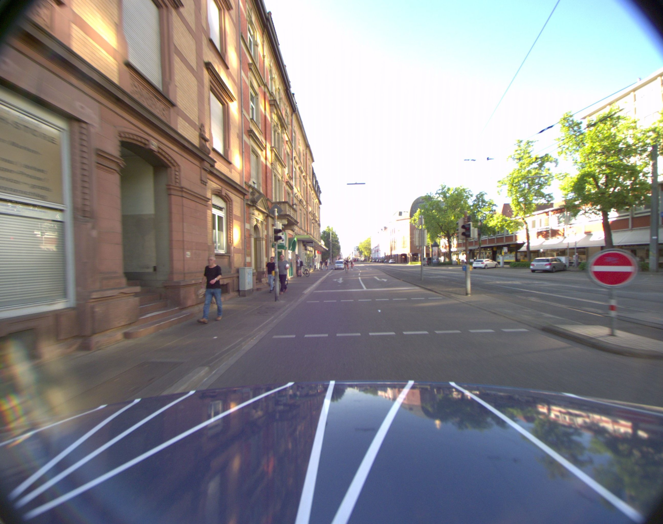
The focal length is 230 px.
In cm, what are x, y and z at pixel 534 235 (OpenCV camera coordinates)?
(3066, -437, 3537)

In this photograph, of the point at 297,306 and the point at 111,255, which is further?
the point at 297,306

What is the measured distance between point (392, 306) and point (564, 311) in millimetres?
4902

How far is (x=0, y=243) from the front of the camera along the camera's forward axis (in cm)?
322

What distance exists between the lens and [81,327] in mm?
3874

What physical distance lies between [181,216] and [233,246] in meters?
3.52

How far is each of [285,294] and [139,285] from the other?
6.15 m

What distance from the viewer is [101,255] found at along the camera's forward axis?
4.24 m

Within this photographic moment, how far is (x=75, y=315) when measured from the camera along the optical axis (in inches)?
152

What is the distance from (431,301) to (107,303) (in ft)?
31.3

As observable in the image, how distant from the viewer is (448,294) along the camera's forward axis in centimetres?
1055

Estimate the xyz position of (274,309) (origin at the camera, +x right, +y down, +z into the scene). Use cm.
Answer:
(-211, 163, 846)

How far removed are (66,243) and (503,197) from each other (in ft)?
131

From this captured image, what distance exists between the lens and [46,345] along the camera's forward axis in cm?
357

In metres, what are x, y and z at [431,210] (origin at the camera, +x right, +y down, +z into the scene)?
(21.99, -11.96, 51.87)

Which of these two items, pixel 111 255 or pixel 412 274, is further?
pixel 412 274

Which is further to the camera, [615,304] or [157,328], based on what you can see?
[615,304]

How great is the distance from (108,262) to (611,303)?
46.4 ft

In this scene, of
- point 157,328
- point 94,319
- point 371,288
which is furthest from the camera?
point 371,288

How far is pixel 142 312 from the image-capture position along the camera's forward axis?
17.9ft

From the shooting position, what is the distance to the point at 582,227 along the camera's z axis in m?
28.2

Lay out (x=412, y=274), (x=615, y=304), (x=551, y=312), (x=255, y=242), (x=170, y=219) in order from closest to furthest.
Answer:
(x=170, y=219) → (x=551, y=312) → (x=615, y=304) → (x=255, y=242) → (x=412, y=274)

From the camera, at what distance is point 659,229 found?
21.5 metres
